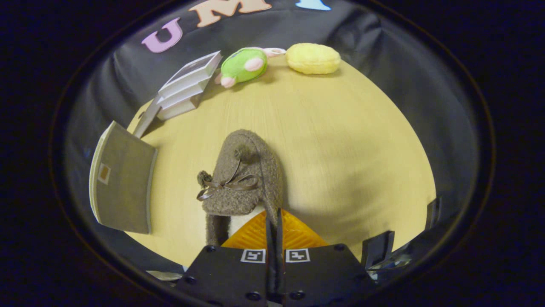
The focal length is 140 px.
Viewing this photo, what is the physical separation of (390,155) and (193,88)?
49.8cm

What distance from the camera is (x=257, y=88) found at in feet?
1.076

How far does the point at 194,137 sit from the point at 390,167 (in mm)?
412

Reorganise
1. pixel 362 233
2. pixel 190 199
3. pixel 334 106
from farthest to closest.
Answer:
1. pixel 334 106
2. pixel 190 199
3. pixel 362 233

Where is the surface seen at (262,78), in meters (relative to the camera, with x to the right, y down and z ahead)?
(-0.039, -0.274, 0.349)

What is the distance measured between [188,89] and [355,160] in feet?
1.452

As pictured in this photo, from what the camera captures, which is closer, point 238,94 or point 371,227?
point 371,227

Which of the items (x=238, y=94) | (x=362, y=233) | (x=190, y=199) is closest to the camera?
(x=362, y=233)

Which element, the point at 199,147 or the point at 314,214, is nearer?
the point at 314,214

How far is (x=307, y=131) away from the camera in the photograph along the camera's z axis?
245 millimetres

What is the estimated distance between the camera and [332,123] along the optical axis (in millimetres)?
244

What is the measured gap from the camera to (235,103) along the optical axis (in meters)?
0.312

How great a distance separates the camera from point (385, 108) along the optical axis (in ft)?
0.785

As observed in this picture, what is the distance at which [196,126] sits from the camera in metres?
0.302

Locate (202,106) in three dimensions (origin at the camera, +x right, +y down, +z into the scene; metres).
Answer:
(-0.210, -0.170, 0.334)

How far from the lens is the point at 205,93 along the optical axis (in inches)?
14.41

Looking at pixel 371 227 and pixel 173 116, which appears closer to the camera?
pixel 371 227

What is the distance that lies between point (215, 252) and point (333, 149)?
0.224 metres

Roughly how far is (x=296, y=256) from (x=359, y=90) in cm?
40.2

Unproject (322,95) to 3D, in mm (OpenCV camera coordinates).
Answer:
(107, -168, 282)

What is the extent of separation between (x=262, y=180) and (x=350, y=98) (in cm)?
29.2

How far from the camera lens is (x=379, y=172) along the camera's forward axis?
188 millimetres

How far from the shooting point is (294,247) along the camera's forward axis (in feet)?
0.259
